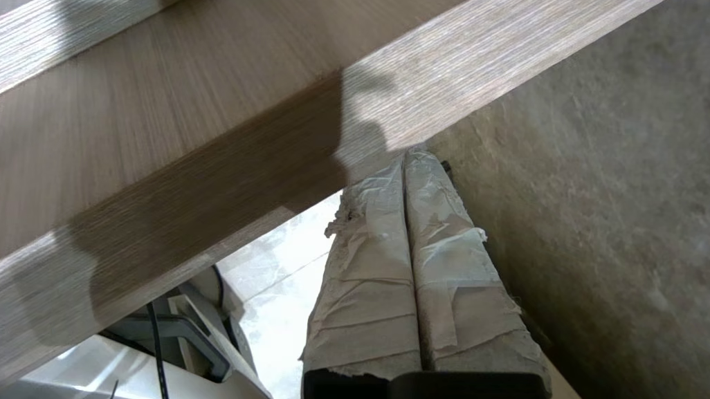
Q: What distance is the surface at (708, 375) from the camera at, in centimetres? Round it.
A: 39 cm
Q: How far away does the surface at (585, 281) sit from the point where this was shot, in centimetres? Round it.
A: 51 cm
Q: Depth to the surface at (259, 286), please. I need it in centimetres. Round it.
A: 84 cm
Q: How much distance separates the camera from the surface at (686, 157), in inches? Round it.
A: 11 in
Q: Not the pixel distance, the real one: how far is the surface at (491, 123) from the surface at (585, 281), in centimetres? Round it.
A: 21 cm
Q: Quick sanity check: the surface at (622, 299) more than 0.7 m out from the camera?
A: Nope
